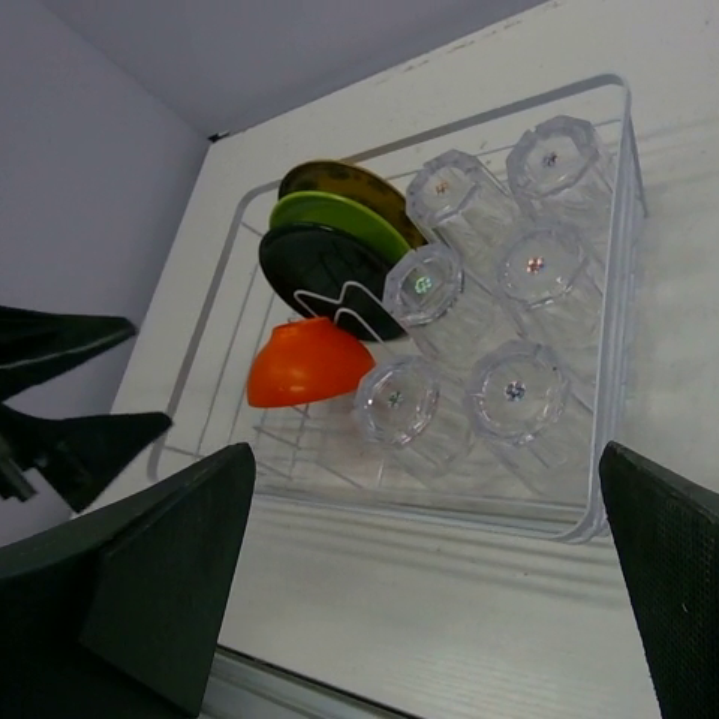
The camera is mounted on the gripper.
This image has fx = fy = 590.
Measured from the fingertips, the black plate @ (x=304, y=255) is 38.1 cm away.
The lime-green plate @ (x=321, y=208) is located 36.6 cm from the end effector's fingertips.
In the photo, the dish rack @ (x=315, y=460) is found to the left of the gripper.
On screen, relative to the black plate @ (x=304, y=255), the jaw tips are lower.
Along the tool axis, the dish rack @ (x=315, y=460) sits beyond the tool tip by 21.2 cm.
